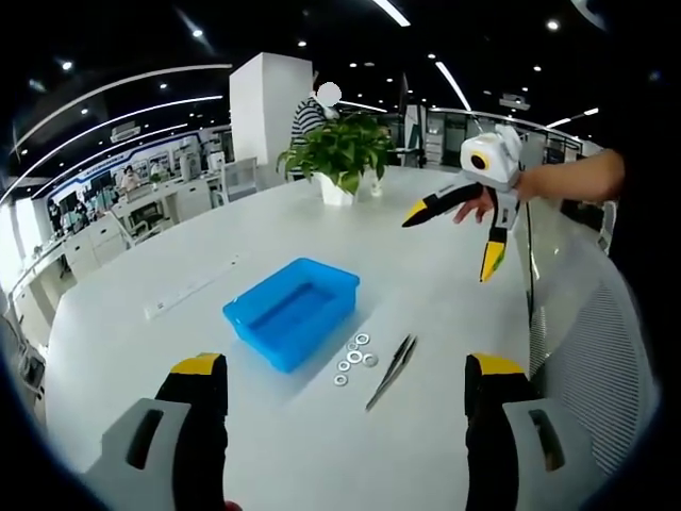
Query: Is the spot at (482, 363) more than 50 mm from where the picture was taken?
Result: Yes
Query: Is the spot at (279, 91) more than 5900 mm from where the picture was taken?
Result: No
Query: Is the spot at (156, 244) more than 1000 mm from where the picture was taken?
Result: No
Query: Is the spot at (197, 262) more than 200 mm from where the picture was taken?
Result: Yes
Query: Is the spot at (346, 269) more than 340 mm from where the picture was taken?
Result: Yes
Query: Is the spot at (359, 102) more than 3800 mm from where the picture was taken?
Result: Yes
